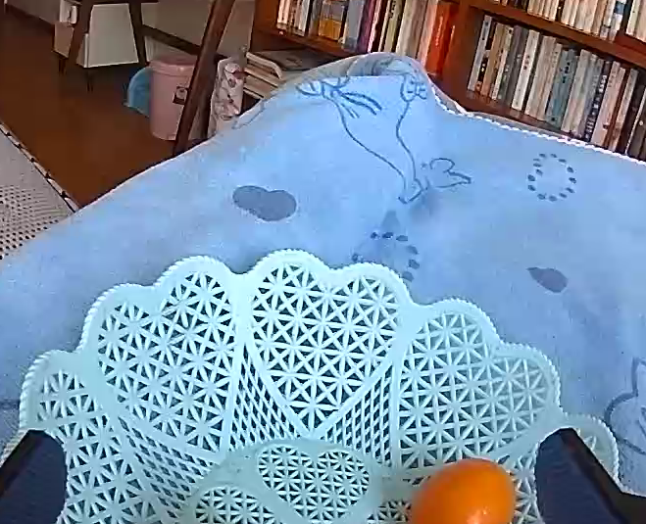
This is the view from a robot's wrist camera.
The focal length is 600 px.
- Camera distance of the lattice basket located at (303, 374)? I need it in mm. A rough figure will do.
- It's roughly 256 millimeters from the lens.
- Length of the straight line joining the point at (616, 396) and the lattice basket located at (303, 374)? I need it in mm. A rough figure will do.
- Around 183 millimeters.
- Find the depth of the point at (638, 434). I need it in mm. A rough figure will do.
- Roughly 283 millimeters.
